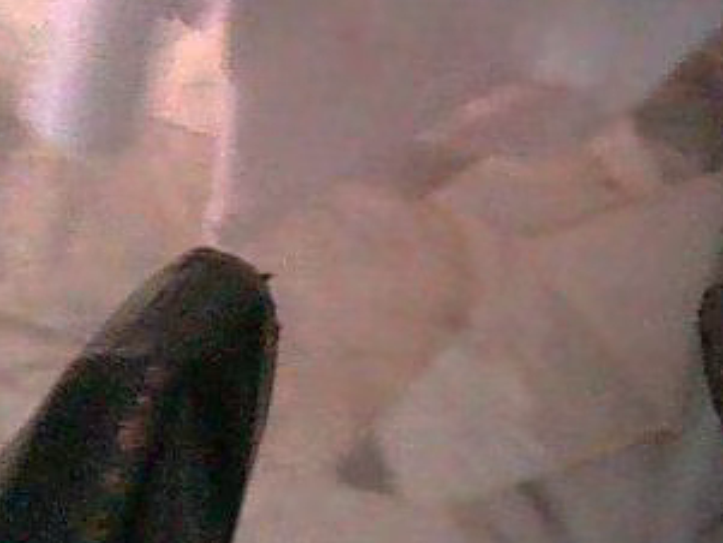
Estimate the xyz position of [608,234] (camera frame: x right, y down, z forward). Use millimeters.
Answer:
(245, -38, 946)

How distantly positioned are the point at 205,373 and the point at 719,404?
54 mm

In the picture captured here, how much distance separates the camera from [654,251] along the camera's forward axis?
3.107 feet

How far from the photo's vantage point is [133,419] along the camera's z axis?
0.223ft

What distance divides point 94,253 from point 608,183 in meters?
0.506

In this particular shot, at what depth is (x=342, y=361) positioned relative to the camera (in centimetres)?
84.8

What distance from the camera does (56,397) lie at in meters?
0.072

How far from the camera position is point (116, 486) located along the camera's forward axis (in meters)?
0.064

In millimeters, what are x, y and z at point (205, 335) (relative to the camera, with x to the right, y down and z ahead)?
(-13, 5, 80)

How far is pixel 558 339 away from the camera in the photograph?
88.4 centimetres

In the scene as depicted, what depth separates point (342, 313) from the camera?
872mm

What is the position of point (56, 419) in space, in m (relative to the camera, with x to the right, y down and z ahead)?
(-0.021, 0.010, 0.069)

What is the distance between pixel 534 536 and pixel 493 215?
0.309 metres

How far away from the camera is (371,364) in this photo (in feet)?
2.795

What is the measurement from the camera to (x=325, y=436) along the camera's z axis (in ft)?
2.662
